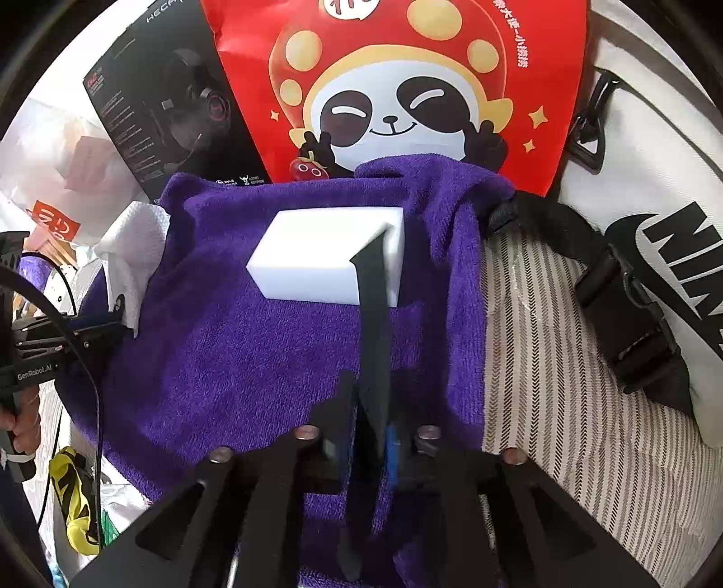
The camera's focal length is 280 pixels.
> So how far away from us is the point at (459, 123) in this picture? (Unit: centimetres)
13.2 centimetres
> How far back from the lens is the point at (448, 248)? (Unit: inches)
5.8 inches
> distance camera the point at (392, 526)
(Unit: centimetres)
9.2 centimetres
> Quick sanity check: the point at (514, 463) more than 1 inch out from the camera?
Yes
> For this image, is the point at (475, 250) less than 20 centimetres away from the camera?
Yes
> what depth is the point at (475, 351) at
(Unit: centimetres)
10.1 centimetres
